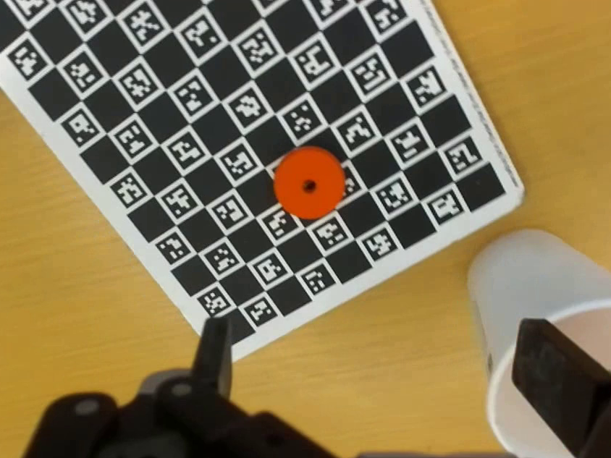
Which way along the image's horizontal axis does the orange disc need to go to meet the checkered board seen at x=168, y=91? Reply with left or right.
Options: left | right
left
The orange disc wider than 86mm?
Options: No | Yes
No
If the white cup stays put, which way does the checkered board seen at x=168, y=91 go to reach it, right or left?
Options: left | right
right
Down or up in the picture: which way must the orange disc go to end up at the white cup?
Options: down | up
down
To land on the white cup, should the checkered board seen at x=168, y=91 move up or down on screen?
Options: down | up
down
